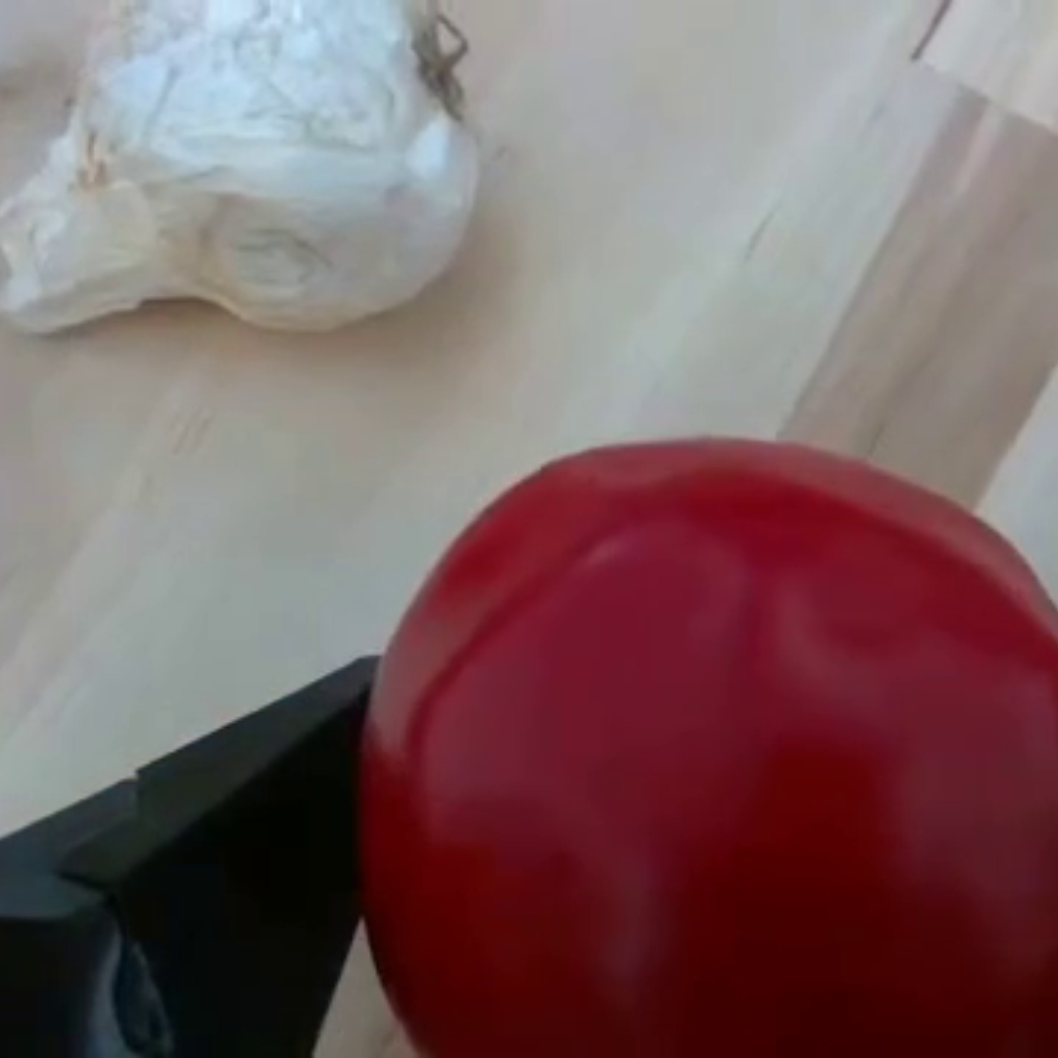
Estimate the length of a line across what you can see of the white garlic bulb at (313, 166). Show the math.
Physical size ≈ 5.4 cm
Edge pixels: (45, 166), (477, 166)
Size in pixels = 477 - 45 = 432 px
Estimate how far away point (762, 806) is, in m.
0.068
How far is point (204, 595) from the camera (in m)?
0.123
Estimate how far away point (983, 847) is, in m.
0.068
